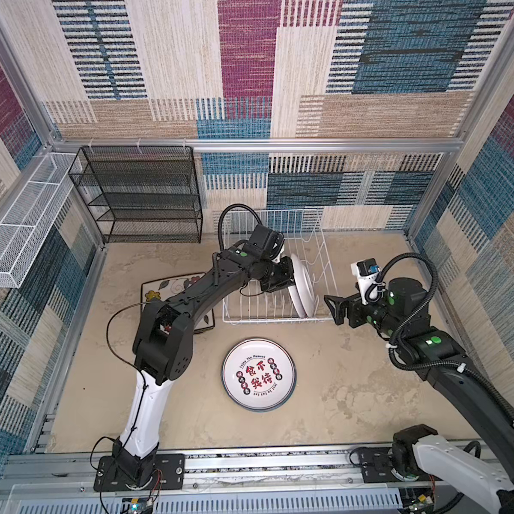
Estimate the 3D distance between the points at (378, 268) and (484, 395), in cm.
26.8
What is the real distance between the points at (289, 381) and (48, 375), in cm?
68.8
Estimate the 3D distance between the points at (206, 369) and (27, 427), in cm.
48.1
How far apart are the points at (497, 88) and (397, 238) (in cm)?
53.9
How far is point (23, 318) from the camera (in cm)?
83.7
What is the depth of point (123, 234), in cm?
123.6
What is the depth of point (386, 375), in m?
0.891
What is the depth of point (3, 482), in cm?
74.9
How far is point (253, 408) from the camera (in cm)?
81.4
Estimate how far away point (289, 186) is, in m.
1.112
